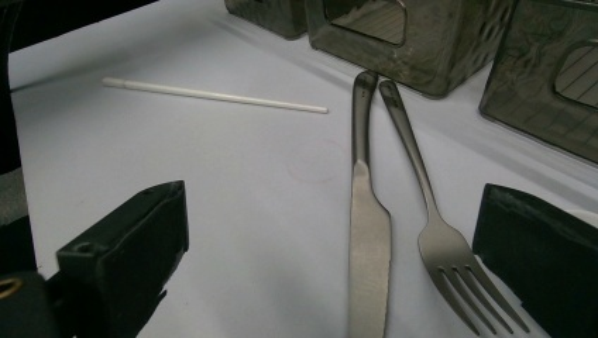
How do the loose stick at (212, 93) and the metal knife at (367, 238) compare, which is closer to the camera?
the metal knife
